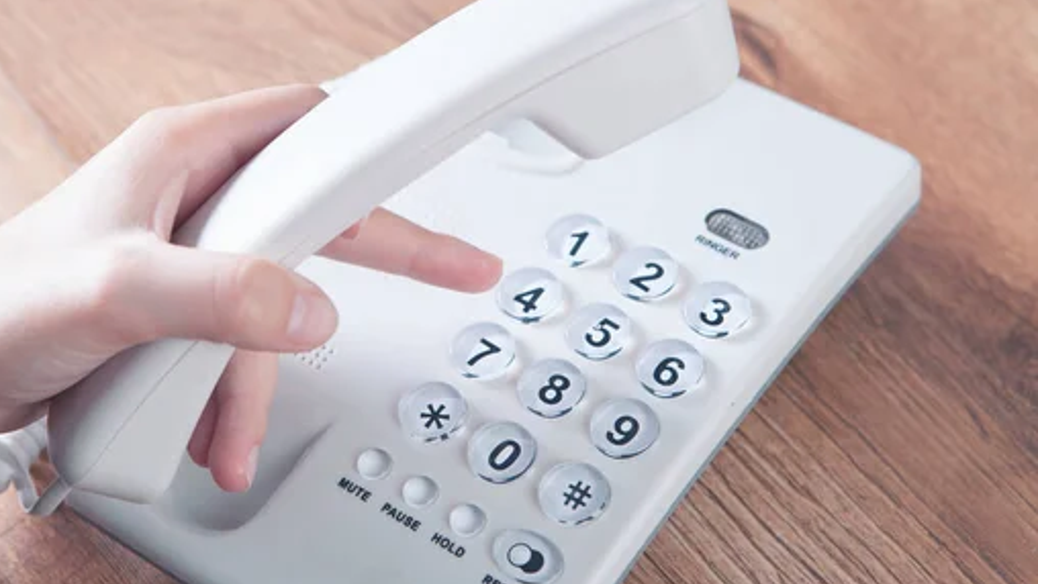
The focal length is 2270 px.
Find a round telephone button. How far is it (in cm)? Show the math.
Pixel: (575, 493)
Endpoints: (538, 495), (611, 493)
Size in pixels = √((611 - 538)² + (495 - 493)²) = 73 px
Actual size ≈ 1.8 cm
Depth = focal length · actual size / size in pixels = 2270 · 1.8 / 73 = 56.0 cm
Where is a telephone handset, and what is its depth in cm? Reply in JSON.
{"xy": [393, 133], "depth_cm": 51.8}
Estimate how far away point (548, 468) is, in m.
0.548
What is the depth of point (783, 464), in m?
0.571
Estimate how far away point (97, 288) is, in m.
0.499
